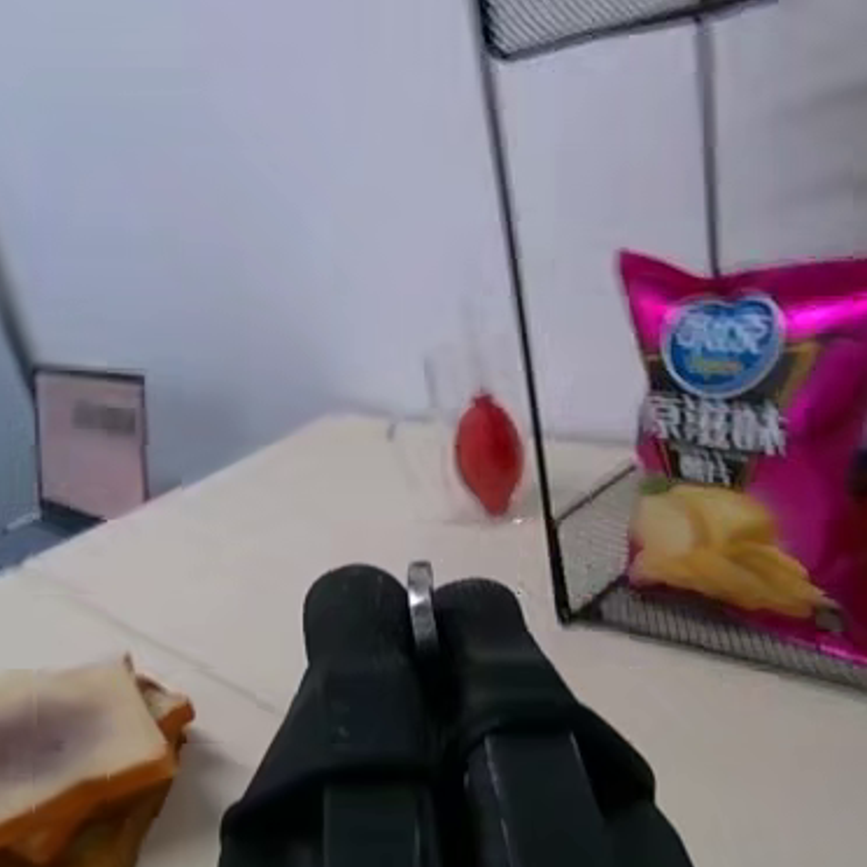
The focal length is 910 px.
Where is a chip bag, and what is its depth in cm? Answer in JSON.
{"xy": [767, 360], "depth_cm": 40.4}
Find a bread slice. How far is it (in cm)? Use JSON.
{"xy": [38, 753], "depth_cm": 41.9}
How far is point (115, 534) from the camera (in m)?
0.840
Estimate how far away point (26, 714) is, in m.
0.449
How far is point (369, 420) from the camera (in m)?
0.971
